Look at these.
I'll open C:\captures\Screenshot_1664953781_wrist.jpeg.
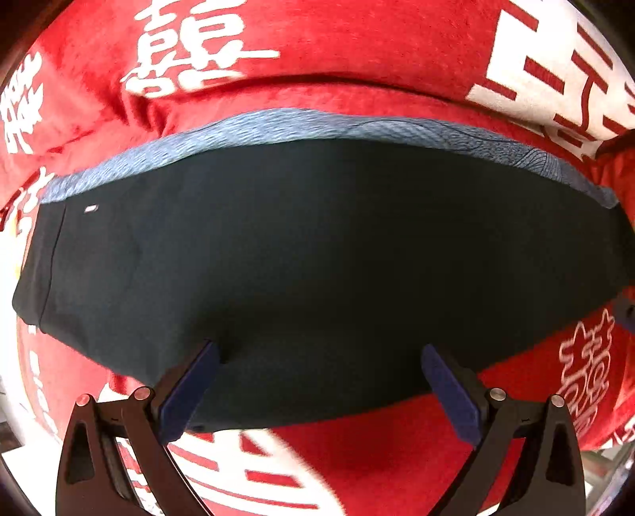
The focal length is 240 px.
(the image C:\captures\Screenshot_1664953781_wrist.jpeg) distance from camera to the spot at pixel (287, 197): 13.1 cm
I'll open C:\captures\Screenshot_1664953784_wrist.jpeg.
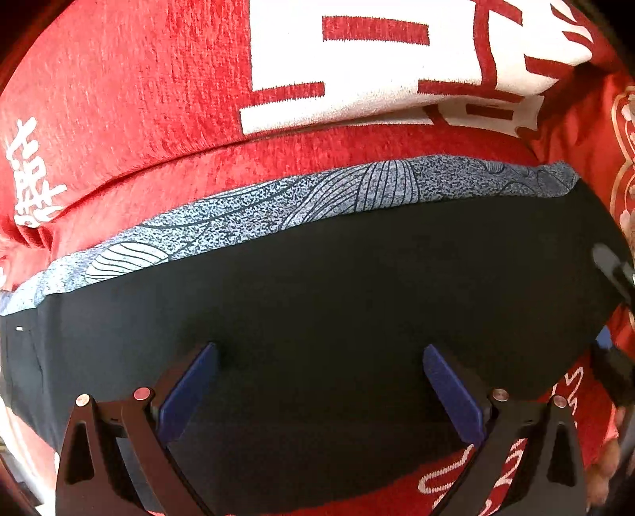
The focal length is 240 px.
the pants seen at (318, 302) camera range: 11.3 cm
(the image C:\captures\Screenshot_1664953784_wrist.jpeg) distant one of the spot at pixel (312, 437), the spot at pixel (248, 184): the spot at pixel (248, 184)
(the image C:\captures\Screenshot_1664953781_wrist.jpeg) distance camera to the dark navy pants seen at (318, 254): 12.5 cm
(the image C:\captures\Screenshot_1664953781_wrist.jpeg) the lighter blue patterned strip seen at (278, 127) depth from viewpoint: 13.2 cm
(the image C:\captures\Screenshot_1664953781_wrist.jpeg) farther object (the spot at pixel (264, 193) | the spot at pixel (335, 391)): the spot at pixel (264, 193)
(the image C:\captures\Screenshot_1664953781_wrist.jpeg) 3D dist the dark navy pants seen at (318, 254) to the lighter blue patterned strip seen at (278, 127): 8.5 cm
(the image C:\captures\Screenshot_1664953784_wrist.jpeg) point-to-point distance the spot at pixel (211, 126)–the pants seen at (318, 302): 13.6 cm
